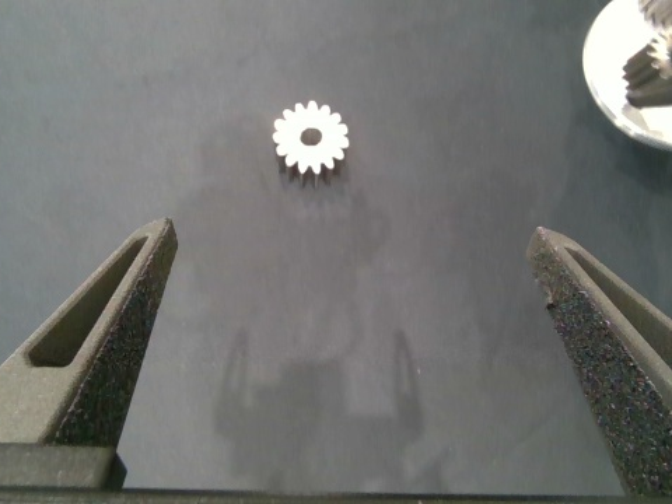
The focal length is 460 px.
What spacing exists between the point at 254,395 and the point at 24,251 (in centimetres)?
18.6

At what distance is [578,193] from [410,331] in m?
0.165

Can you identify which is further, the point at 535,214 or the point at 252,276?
the point at 535,214

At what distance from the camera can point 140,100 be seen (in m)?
0.330

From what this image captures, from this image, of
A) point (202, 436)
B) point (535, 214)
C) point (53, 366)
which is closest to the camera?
point (53, 366)

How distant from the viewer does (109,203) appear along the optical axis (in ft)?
1.024

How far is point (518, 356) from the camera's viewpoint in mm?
315

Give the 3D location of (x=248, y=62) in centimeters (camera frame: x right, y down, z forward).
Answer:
(-6.7, -14.5, 34.4)

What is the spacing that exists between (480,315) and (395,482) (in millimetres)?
124

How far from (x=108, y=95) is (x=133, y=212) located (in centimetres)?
9.4

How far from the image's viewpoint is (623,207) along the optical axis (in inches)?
13.60

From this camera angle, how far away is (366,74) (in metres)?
0.351

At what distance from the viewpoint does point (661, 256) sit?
0.340 metres

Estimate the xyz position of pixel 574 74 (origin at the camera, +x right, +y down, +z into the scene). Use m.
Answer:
(0.189, -0.140, 0.366)

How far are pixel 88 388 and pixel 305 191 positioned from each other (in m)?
0.263

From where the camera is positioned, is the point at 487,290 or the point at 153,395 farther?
the point at 487,290

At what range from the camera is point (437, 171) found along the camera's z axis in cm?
33.8

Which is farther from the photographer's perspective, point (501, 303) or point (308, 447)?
point (501, 303)

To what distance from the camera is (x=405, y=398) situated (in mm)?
303

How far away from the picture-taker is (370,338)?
309 millimetres

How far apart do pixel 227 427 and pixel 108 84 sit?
263mm

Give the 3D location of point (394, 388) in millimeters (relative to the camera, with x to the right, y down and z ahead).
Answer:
(38, 91, 304)

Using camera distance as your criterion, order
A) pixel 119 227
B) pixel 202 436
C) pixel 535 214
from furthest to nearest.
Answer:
1. pixel 535 214
2. pixel 119 227
3. pixel 202 436
